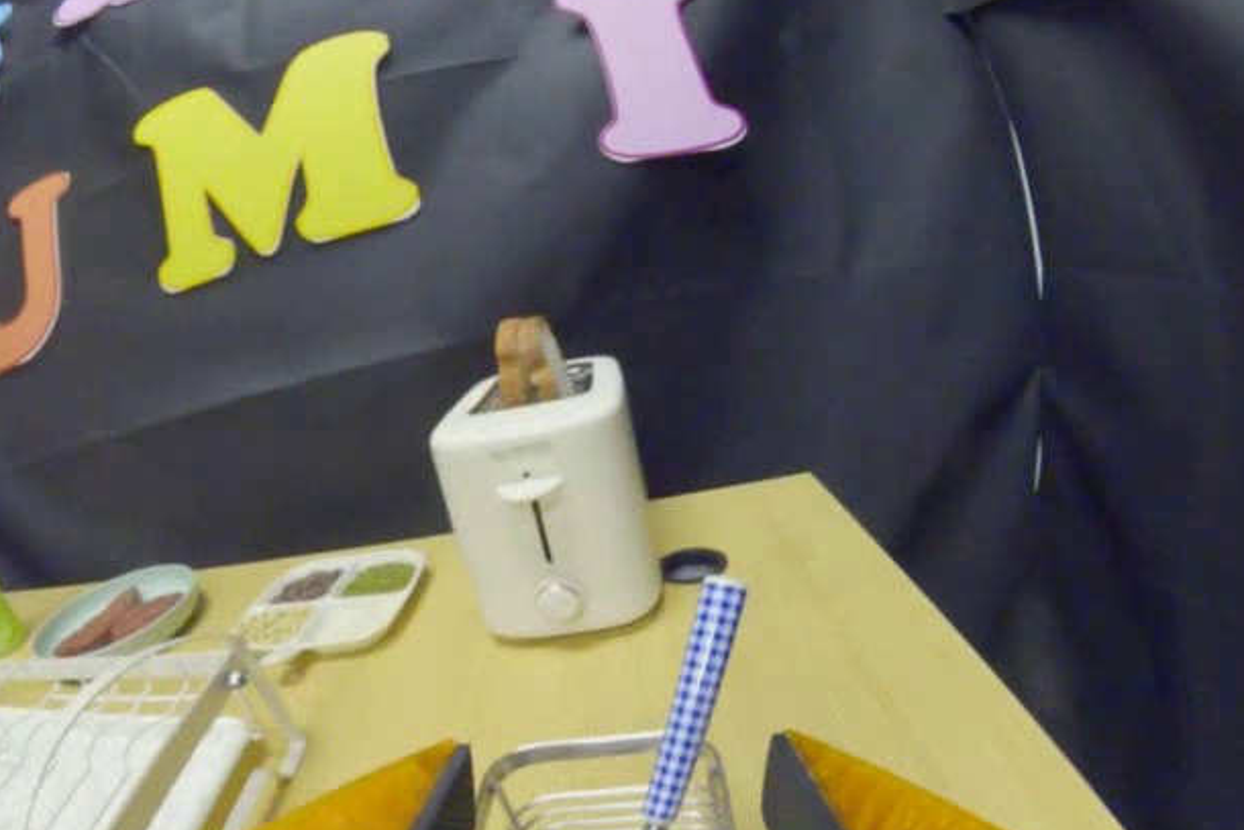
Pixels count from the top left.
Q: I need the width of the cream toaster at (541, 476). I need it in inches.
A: Approx. 4.8 in
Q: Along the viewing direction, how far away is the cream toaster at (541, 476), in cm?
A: Approx. 37.2 cm
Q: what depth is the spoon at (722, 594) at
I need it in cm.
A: Approx. 16.6 cm
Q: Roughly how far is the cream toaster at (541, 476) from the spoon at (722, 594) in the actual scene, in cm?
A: Approx. 22.2 cm
